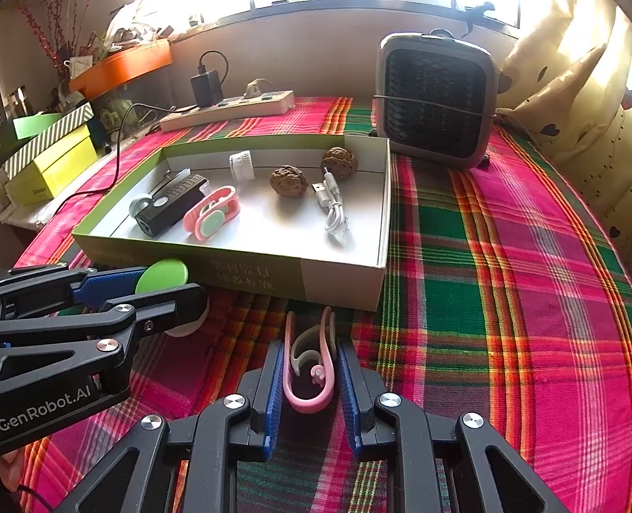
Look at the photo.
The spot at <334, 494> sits 79 millimetres from the camera.
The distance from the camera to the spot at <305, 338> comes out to 117 millimetres.
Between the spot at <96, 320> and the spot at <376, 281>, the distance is 112 millimetres.
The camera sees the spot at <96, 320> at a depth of 68 millimetres.
